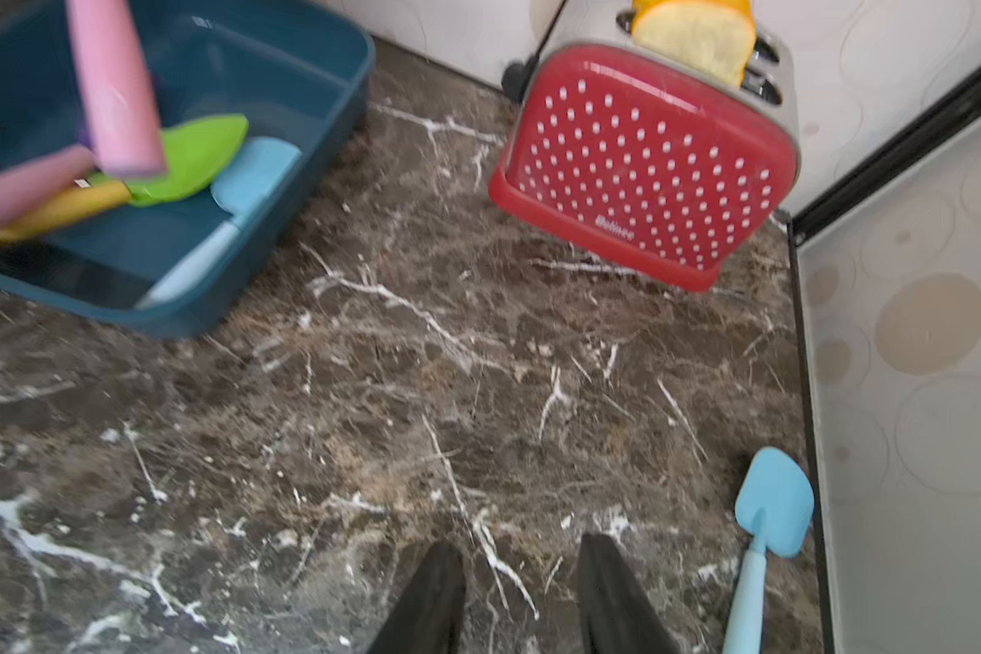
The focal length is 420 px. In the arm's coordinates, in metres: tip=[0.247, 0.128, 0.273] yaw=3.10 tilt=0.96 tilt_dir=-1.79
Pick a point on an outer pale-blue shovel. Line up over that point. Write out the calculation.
Outer pale-blue shovel: pixel (777, 502)
Spot straight below the gripper: (439, 553)
Gap right in the image ≈ 0.310 m
Gap up in the image ≈ 0.043 m
Image right, in the arm's axes = (cos(yaw), sin(yaw)) = (cos(3.10), sin(3.10)) = (-0.999, 0.042)
Image up, in the arm's axes = (-sin(yaw), cos(yaw)) = (-0.042, -0.999)
Move = gap right · image right + gap up · image up = 0.310 · (-0.999, 0.042) + 0.043 · (-0.042, -0.999) = (-0.311, -0.030) m
Goal = tip + move = (0.247, 0.128) + (-0.311, -0.030) = (-0.064, 0.098) m
Distance to move = √((-0.311)² + (-0.030)²) = 0.312 m
Lined up before the move (within 0.02 m)? 0.312 ≥ 0.02, so no
